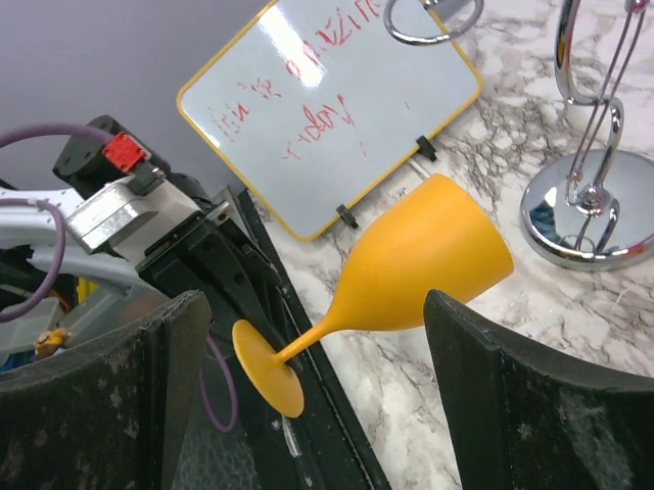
lens-to-spot at (1,221) distance (cm)	41.9
depth at the spot at (30,203) (cm)	41.2
distance from camera to the spot at (297,255) (cm)	63.4
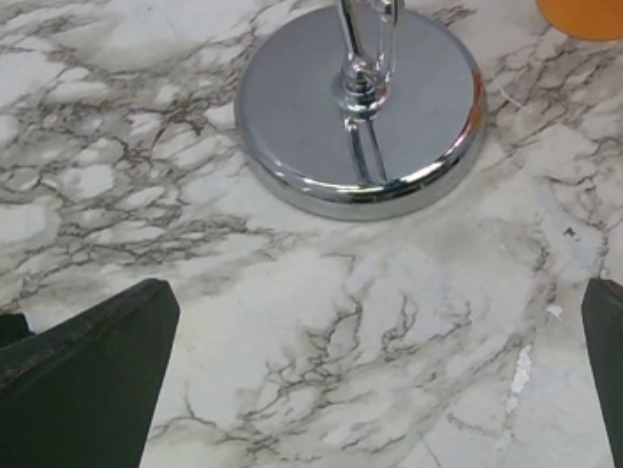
lens-to-spot at (502,233) distance (cm)	36.5
depth at the spot at (520,199) (cm)	37.3
distance from camera to the spot at (13,370) (cm)	10.1
